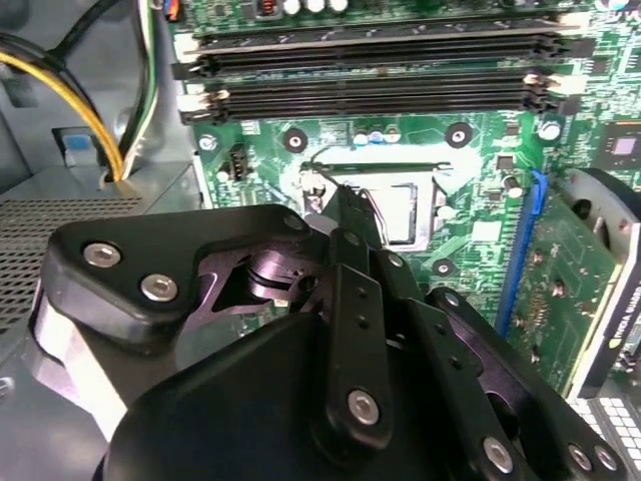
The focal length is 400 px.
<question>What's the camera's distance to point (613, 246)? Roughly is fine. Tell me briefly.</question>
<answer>Along the camera's viewing axis, point (613, 246) is 13 centimeters out.</answer>
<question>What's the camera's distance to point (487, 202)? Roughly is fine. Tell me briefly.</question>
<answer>Along the camera's viewing axis, point (487, 202) is 20 centimeters out.</answer>
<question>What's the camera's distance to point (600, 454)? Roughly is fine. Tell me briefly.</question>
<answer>Along the camera's viewing axis, point (600, 454) is 8 centimeters out.</answer>
